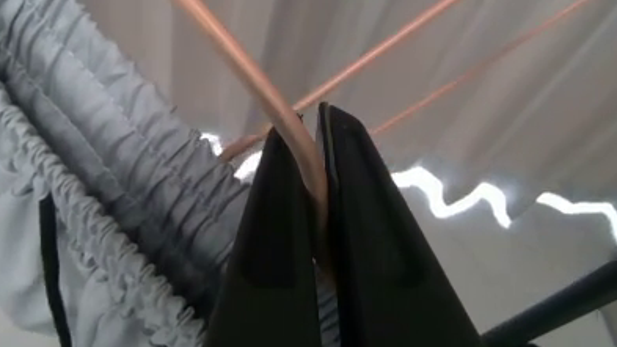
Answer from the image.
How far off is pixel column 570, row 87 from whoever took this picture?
The camera is 107.2 centimeters from pixel column 570, row 87.
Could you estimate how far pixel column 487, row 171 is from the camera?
Maybe 131.9 centimeters.
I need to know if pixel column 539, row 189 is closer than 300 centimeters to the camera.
Yes
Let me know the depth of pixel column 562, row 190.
It's 141.4 centimeters away.
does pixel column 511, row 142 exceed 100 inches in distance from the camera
No
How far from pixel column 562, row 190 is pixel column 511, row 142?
Looks like 30.9 centimeters.
